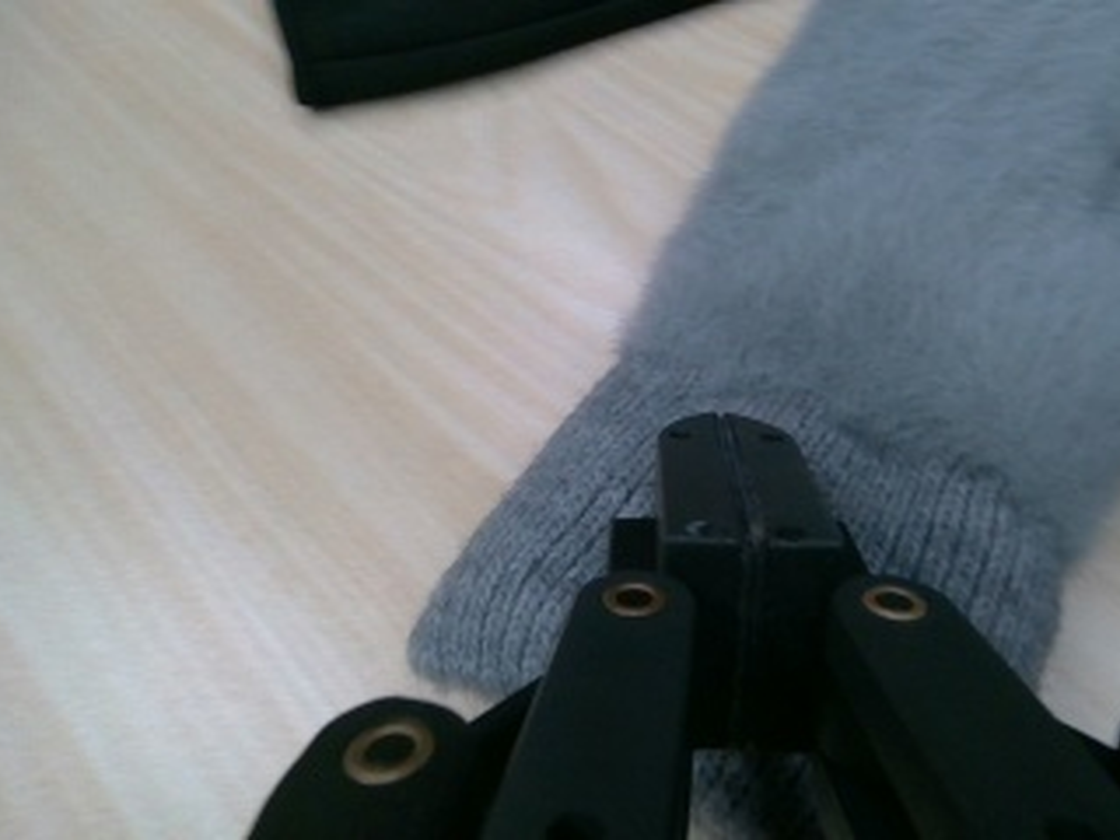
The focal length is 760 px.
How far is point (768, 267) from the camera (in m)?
0.16
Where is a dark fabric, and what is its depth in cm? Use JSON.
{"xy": [372, 47], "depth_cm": 18.4}
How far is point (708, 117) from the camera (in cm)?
18.5
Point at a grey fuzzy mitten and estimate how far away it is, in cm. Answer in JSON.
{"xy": [971, 250], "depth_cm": 15.4}
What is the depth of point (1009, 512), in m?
0.12
